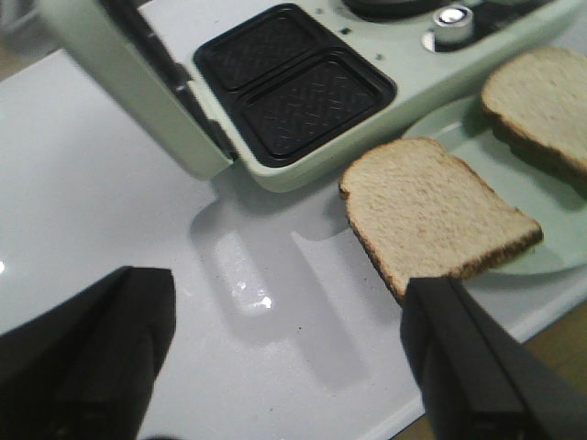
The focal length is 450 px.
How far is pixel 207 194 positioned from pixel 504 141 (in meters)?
0.283

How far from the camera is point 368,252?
0.327 meters

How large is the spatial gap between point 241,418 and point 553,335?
216 millimetres

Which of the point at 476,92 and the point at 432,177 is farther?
the point at 476,92

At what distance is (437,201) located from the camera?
0.338 m

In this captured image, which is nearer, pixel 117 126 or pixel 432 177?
pixel 432 177

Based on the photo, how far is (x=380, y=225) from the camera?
13.17 inches

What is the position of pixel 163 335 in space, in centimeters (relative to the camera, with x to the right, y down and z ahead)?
(-3.0, 3.1, 10.2)

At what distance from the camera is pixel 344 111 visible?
394 millimetres

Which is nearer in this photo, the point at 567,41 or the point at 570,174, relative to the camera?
the point at 570,174

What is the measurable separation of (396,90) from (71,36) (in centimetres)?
25.1

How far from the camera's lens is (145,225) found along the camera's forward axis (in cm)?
46.3

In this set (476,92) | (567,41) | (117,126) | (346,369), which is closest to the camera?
(346,369)

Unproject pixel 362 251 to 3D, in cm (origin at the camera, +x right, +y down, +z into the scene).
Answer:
(5.6, 4.3, 36.9)

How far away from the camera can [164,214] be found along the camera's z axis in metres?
0.465

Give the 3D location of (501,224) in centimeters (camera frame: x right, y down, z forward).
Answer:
(14.2, 1.7, 31.1)

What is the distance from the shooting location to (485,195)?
330 mm

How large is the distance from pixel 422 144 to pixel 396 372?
18.0cm

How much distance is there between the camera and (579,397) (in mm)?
71

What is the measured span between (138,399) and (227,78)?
42.9 cm

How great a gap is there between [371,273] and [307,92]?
183 mm

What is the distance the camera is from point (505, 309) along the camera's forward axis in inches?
12.20

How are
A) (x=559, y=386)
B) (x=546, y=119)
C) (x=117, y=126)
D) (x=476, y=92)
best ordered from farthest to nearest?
1. (x=117, y=126)
2. (x=476, y=92)
3. (x=546, y=119)
4. (x=559, y=386)
